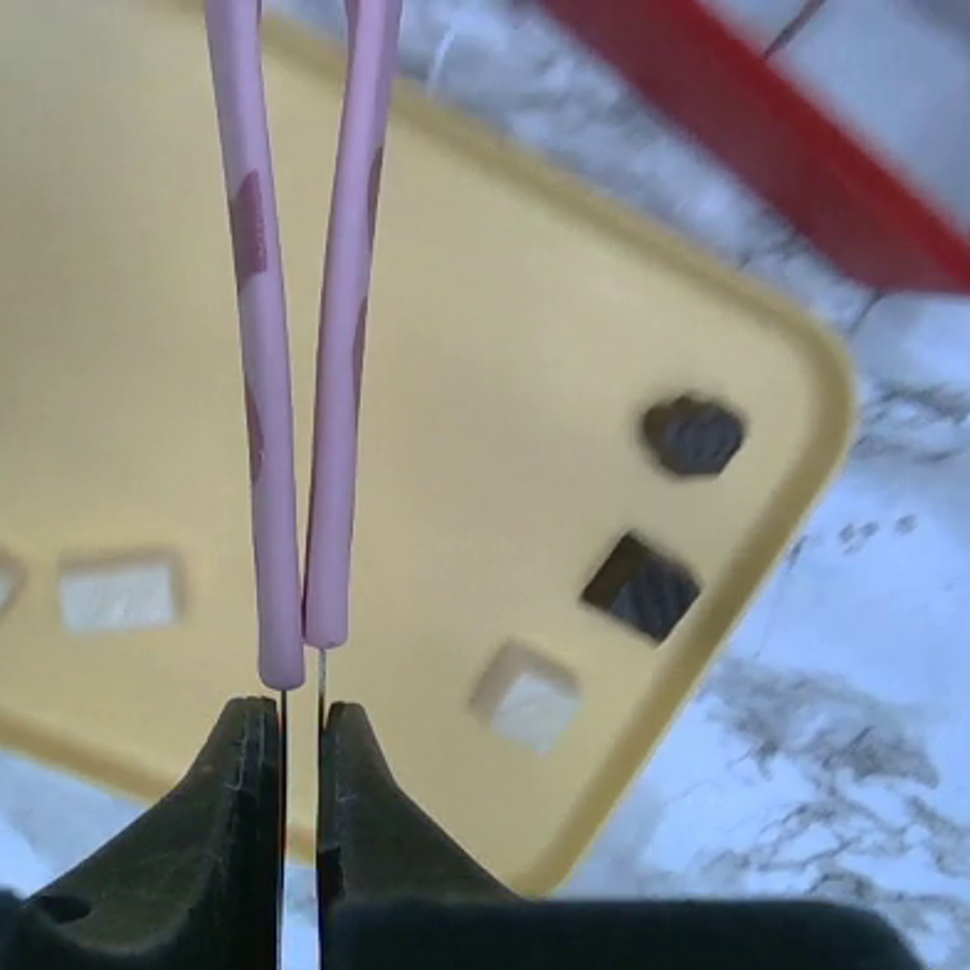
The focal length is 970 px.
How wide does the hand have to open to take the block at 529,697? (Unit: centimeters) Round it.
3
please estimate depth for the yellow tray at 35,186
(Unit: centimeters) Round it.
26
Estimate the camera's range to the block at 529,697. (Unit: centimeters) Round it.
30
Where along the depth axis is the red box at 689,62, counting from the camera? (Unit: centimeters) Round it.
22
